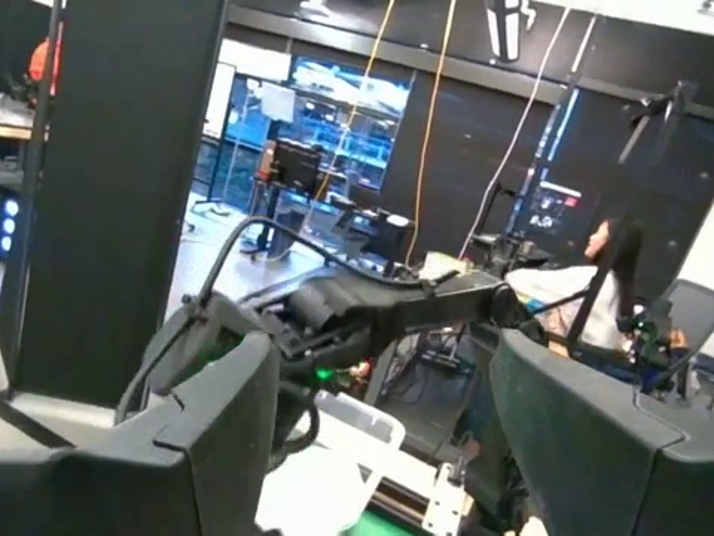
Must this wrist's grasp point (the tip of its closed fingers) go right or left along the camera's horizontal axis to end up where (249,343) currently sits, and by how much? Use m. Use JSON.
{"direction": "left", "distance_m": 0.028}

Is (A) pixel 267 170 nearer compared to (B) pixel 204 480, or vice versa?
(B) pixel 204 480

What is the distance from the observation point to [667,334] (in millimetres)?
1751

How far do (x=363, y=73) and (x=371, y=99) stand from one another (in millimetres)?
250

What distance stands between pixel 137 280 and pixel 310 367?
1.553 meters

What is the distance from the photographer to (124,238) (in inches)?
65.08

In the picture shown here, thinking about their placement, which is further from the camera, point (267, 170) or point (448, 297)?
point (267, 170)

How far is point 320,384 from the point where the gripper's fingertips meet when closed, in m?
0.257

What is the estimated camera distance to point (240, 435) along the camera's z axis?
7.5 centimetres

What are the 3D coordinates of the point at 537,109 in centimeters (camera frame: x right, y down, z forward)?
(143.1, -125.8, 387.4)

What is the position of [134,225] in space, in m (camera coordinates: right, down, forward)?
(-0.774, -0.147, 1.644)

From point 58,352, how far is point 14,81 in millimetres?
2236

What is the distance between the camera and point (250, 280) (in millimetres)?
3589

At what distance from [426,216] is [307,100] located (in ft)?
5.069

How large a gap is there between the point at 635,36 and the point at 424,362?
3013mm

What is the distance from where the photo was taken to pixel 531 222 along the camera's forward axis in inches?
132.66

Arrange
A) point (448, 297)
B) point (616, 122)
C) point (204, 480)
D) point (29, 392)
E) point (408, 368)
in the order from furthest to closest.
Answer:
1. point (616, 122)
2. point (408, 368)
3. point (29, 392)
4. point (448, 297)
5. point (204, 480)

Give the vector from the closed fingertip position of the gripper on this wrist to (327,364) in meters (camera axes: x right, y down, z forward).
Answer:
(-0.028, 0.050, 0.243)

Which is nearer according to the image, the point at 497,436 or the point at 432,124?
the point at 497,436

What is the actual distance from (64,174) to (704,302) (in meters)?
3.179

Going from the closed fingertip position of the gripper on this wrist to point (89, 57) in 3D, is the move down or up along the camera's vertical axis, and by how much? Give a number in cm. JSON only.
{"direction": "up", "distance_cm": 68.2}

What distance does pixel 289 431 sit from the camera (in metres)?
0.355

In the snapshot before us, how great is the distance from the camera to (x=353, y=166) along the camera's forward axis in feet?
14.336

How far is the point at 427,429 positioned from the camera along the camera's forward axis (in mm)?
2386

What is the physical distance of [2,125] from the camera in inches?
97.64

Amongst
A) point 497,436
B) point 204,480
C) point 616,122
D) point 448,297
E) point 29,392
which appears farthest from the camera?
point 616,122

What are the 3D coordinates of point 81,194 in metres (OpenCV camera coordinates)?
(-0.937, -0.250, 1.592)
